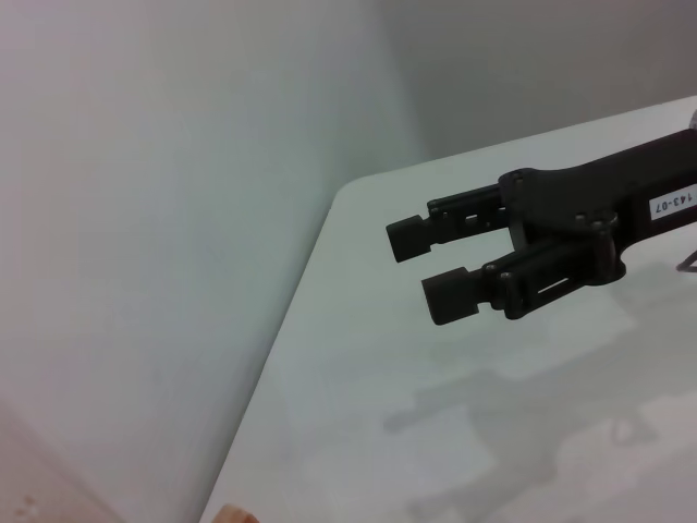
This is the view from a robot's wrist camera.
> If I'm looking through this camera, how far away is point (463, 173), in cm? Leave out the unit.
59.6
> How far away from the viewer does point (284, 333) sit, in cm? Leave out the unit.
53.2
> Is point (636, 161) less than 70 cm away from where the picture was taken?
yes
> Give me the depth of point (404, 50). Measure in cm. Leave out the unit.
80.8
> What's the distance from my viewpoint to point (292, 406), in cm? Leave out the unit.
46.0
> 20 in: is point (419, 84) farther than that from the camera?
yes
